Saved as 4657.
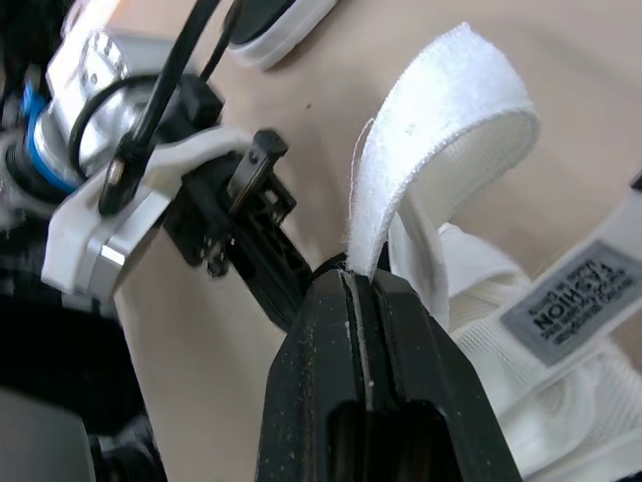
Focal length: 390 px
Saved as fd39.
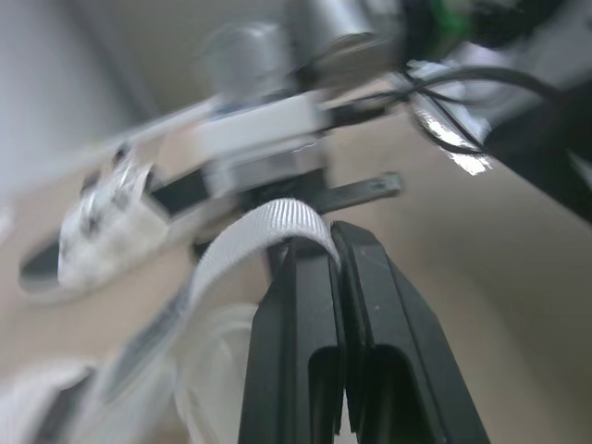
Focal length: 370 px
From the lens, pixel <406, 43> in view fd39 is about 24.8 cm away.
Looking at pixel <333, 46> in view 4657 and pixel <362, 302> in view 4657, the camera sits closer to pixel <362, 302> in view 4657.
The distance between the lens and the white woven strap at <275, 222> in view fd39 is 8.1 cm.
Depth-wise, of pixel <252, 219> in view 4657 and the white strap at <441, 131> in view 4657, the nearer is the white strap at <441, 131> in view 4657.
